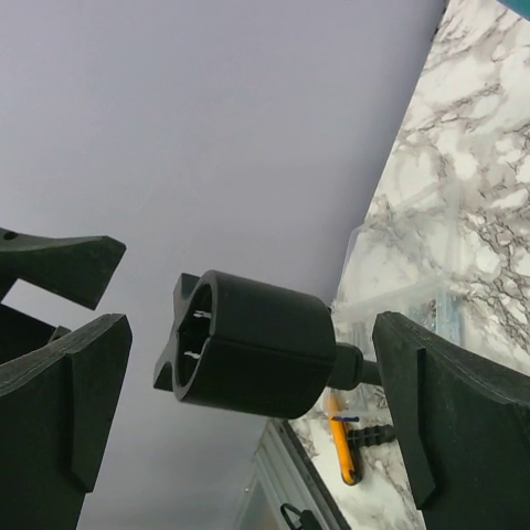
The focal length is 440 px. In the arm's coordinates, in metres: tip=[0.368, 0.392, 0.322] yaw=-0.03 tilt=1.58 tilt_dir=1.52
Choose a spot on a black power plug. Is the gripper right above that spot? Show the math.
Black power plug: at (244, 359)
Spot straight below the gripper: right of the image
Gap right in the image ≈ 0.002 m
Gap up in the image ≈ -0.016 m
Image right, in the arm's axes = (cos(yaw), sin(yaw)) = (cos(-0.03), sin(-0.03)) = (1.000, -0.030)
Image up, in the arm's axes = (-sin(yaw), cos(yaw)) = (0.030, 1.000)
Move = gap right · image right + gap up · image up = 0.002 · (1.000, -0.030) + (-0.016) · (0.030, 1.000) = (0.002, -0.016) m
Goal = tip + move = (0.368, 0.392) + (0.002, -0.016) = (0.370, 0.376) m
Distance to move = √(0.002² + (-0.016)²) = 0.016 m
Lined up (within 0.02 m)? 0.016 < 0.02, so yes
